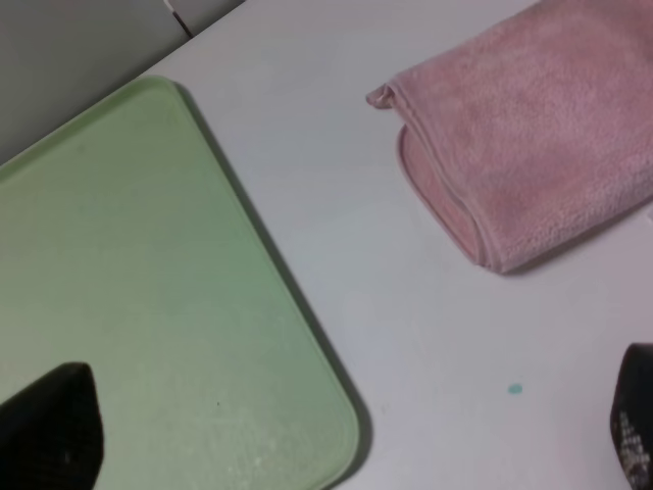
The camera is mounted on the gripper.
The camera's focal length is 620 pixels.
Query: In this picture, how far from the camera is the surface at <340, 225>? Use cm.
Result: 50
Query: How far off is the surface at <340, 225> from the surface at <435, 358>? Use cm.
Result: 14
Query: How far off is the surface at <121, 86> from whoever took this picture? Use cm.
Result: 65
